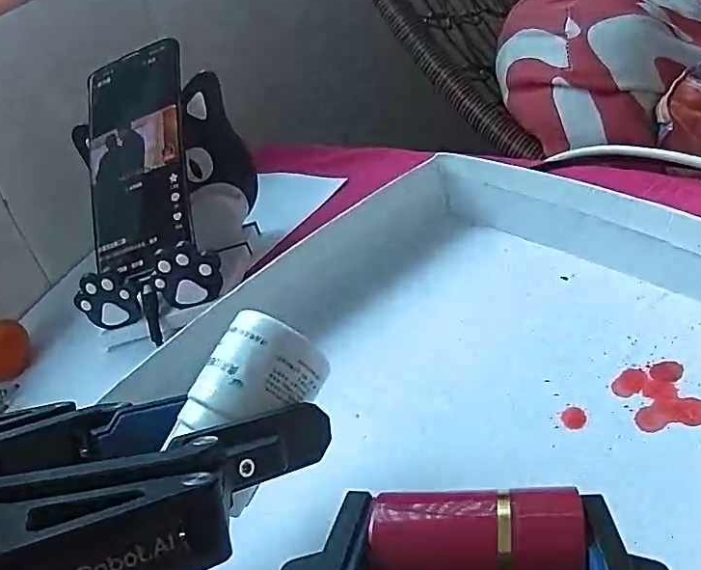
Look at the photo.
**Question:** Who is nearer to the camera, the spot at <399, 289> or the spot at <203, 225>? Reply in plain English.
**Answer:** Of the spot at <399, 289> and the spot at <203, 225>, the shallower in depth is the spot at <399, 289>.

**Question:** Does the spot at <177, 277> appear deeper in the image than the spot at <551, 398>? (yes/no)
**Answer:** yes

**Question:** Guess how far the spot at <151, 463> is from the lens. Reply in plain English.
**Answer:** In this image, the depth of the spot at <151, 463> is roughly 5.0 in.

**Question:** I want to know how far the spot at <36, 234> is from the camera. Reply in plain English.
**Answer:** From the look of it, the spot at <36, 234> is 18.3 in from the camera.

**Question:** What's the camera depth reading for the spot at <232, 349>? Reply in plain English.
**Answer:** From where the picture was taken, the spot at <232, 349> is about 7.1 in away.

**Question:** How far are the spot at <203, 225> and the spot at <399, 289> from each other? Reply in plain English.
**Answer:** Going straight from the spot at <203, 225> to the spot at <399, 289> covers 5.6 in.

